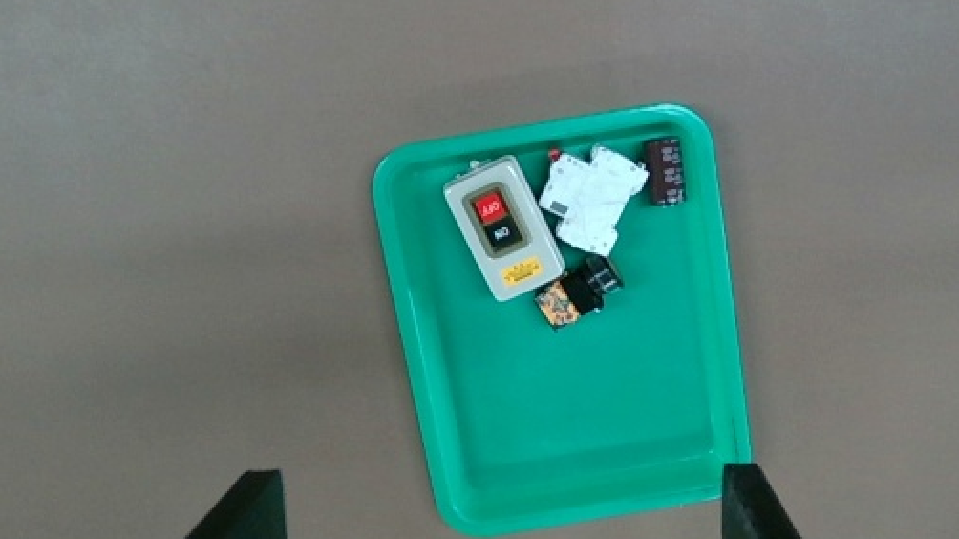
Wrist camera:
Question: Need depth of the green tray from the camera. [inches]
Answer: approx. 24.7 inches

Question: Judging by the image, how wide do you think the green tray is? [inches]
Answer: approx. 10.3 inches

